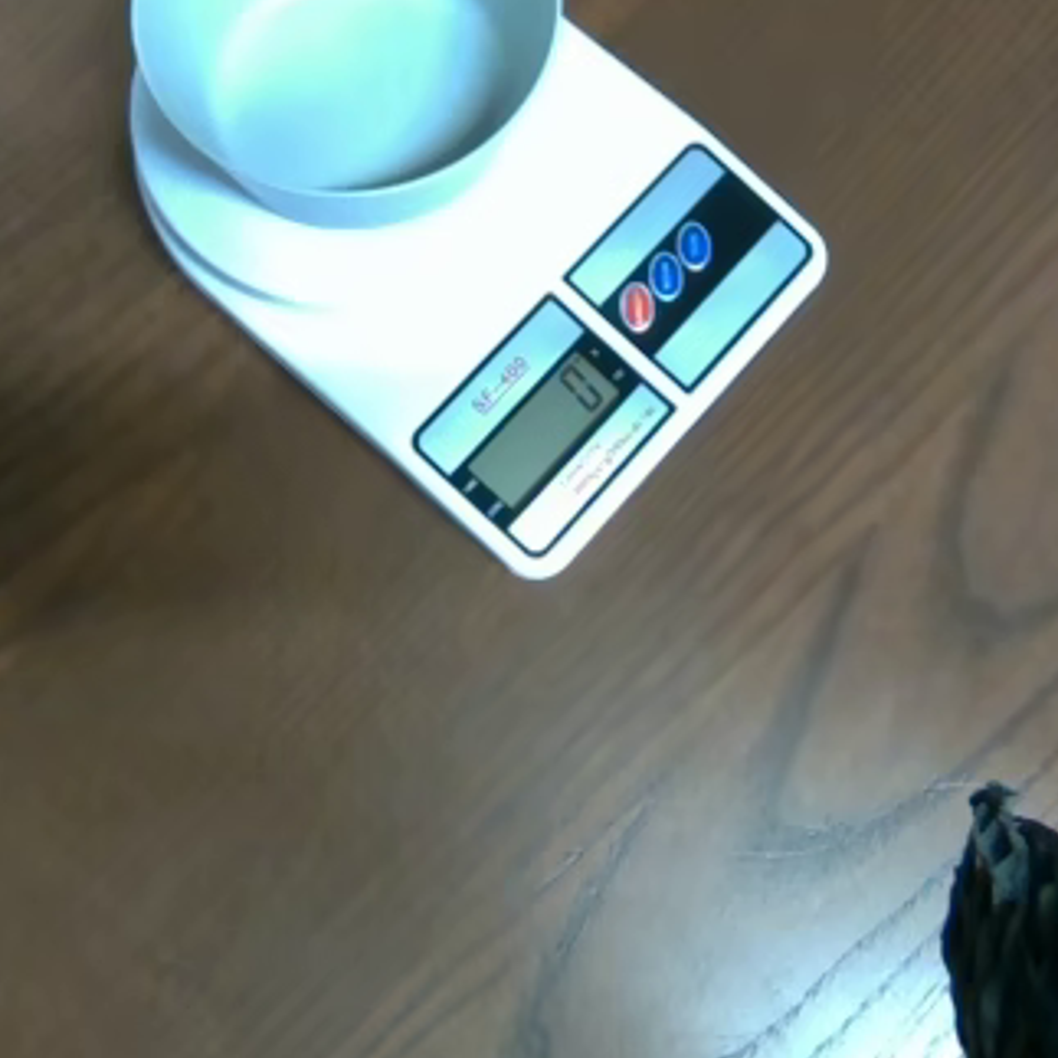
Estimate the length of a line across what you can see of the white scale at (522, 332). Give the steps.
Physical span ~ 15.3 cm
Edge pixels: (302, 377), (600, 47)
Span in the image = sqrt((600 - 302)**2 + (377 - 47)**2) = 445 px
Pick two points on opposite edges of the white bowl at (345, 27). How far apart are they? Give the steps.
Physical span ~ 11.4 cm
Edge pixels: (142, 67), (545, 67)
Span in the image = 545 - 142 = 403 px
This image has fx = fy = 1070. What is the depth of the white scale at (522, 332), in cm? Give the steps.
Distance = focal length * physical span / span in the image = 1070 * 15.3 / 445 = 36.8 cm
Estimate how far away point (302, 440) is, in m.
0.355
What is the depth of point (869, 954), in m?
0.319
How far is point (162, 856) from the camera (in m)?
0.327
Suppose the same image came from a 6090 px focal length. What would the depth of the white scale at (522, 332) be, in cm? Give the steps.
Distance = focal length * physical span / span in the image = 6090 * 15.3 / 445 = 209.4 cm
